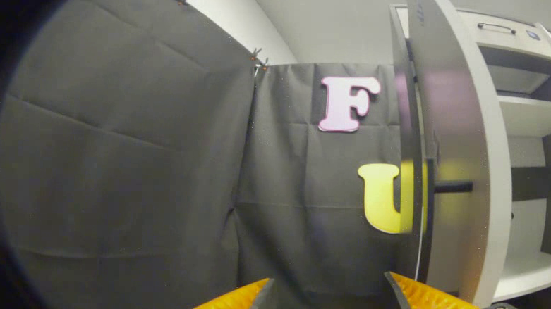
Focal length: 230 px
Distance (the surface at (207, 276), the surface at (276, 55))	2260 mm
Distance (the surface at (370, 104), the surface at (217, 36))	854 mm
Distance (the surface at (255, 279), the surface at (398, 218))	669 mm
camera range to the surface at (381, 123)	895 mm
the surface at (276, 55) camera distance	2192 mm
